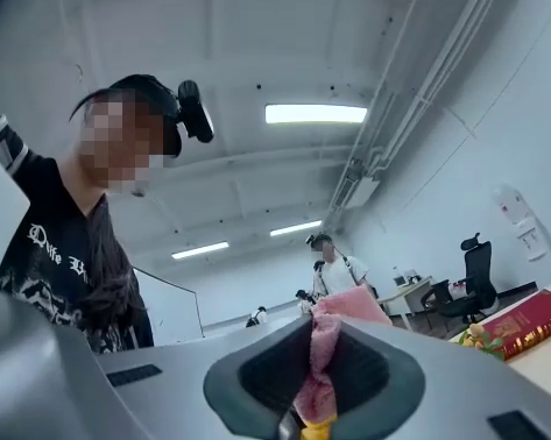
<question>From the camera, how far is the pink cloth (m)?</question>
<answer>0.08</answer>
